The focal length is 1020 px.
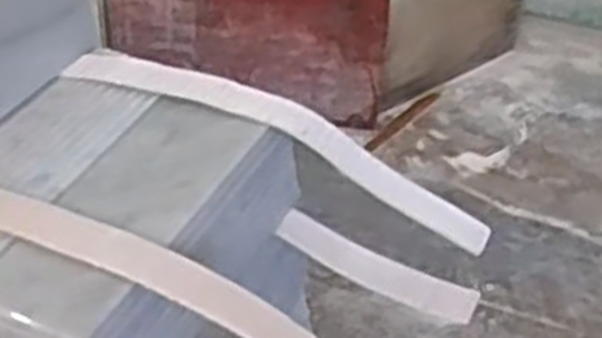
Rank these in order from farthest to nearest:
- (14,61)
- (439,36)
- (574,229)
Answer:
(439,36)
(574,229)
(14,61)

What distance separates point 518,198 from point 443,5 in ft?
1.594

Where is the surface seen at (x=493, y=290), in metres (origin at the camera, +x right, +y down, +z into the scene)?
(0.369, 0.233, 1.948)

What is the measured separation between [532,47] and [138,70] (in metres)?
1.930

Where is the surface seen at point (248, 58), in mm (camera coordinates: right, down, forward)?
(-117, -247, 2292)

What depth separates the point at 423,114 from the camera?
96.45 inches

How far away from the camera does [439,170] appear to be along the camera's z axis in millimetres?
2269

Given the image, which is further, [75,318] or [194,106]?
[194,106]

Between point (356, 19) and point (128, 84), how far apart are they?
137.4 centimetres

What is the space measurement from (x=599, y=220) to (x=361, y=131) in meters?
0.576

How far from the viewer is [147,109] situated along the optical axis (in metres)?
0.860

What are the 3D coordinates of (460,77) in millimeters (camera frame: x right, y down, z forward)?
(404, -232, 2595)

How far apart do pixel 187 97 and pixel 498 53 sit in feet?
6.207

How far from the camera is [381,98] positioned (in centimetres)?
231.4

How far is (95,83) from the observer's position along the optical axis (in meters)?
0.883

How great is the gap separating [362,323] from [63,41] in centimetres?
110.7

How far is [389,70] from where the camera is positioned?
7.759 ft

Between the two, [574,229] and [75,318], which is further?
[574,229]

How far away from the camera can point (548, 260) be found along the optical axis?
2.009 m

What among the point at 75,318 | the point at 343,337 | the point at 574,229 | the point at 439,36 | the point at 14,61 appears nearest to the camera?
the point at 75,318

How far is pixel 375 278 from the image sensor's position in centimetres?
88.8

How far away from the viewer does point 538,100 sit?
2490mm
